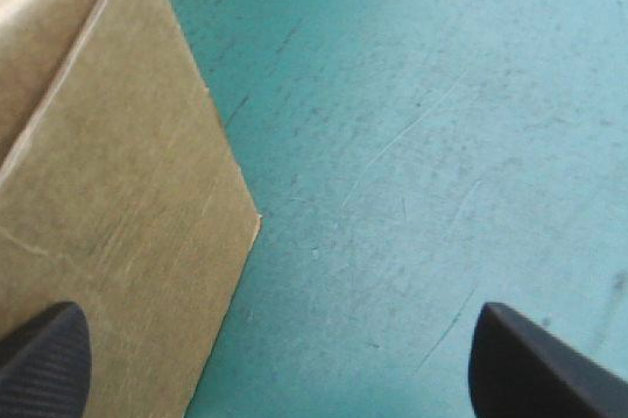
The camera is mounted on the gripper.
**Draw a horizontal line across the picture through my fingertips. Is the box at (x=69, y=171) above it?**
yes

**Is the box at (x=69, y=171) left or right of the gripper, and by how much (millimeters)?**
39 to the left

